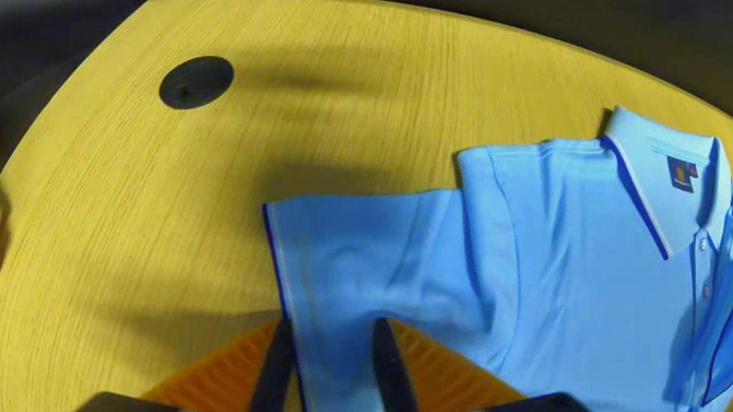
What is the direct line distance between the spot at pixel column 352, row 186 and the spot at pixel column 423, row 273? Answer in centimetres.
6.2cm
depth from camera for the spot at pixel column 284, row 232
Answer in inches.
6.5in
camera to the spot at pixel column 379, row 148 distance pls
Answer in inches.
7.6in
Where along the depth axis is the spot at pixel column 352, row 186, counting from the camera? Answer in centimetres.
18.2cm
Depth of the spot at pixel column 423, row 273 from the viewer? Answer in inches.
6.2in
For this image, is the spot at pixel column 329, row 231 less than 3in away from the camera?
no
